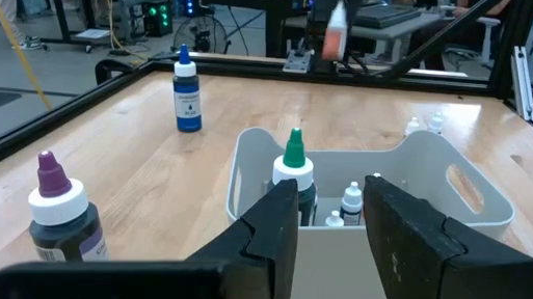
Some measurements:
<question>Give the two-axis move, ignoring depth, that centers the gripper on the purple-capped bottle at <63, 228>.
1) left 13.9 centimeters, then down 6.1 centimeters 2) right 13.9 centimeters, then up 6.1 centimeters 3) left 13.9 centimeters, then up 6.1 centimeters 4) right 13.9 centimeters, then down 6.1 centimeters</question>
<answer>1)</answer>
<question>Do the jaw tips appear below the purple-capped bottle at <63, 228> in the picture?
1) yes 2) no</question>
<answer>2)</answer>
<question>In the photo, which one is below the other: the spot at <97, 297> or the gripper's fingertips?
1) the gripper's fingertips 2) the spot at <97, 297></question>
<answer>2)</answer>
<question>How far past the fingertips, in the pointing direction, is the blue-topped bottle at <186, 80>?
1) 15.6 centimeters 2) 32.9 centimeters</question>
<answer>2)</answer>
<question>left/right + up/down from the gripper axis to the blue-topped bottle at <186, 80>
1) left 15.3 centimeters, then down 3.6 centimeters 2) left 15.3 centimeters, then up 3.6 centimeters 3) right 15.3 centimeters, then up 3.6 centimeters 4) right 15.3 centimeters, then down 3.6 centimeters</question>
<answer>1)</answer>
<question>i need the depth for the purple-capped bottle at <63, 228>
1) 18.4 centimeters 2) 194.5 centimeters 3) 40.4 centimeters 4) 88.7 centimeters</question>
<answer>1)</answer>
